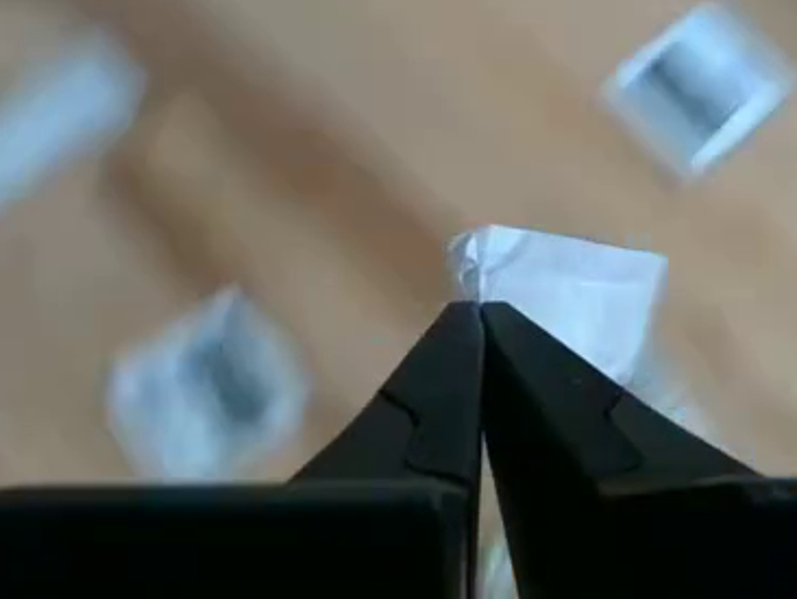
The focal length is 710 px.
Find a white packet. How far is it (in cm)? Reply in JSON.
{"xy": [212, 388], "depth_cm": 24.0}
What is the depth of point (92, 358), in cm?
24.3
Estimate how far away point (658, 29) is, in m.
0.276
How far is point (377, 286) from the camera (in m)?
0.250
